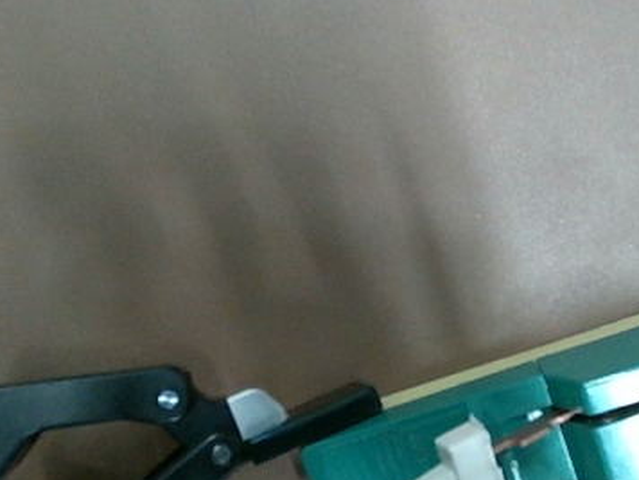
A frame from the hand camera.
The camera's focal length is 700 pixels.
| pixel [121, 319] depth (from camera) | 22.0 centimeters |
| pixel [207, 462] distance from lens | 17.8 centimeters |
| measured depth of pixel [507, 44] | 19.6 centimeters |
| pixel [291, 119] range from camera | 20.9 centimeters |
| pixel [340, 137] range from camera | 20.6 centimeters |
